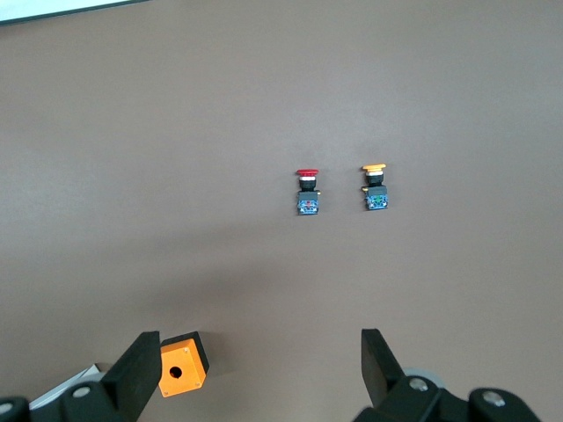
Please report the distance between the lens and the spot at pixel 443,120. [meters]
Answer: Estimated at 0.592 m.
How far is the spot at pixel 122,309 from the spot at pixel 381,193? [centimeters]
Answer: Looks like 51.8 cm.
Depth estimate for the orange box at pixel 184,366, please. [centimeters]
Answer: The orange box at pixel 184,366 sits about 58.0 cm away.
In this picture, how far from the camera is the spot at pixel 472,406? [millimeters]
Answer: Maybe 96 mm.
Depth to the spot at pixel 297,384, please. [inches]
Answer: I'd say 25.4 in.
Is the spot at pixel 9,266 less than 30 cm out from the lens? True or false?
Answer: False.
